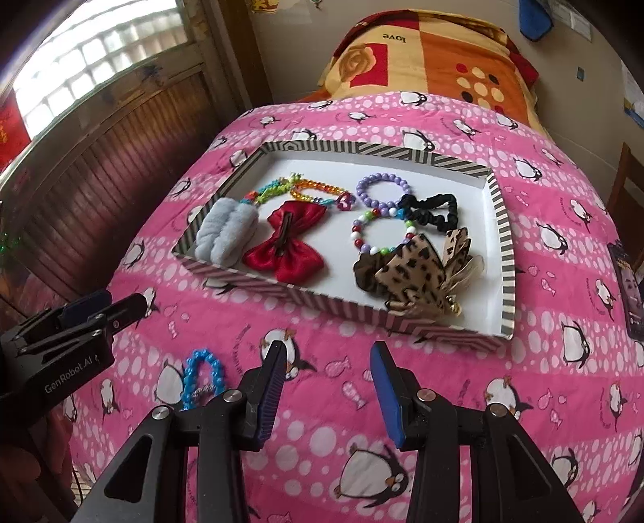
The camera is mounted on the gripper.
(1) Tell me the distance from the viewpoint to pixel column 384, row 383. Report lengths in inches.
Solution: Depth: 3.7in.
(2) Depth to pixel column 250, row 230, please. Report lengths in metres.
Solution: Roughly 0.257m from the viewpoint.
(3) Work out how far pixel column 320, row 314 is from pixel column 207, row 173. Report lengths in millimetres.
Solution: 327mm or so.
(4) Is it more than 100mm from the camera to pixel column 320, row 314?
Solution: yep
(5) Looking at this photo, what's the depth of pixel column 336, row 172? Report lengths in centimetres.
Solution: It's about 31.2cm away.
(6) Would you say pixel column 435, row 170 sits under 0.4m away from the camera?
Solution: yep
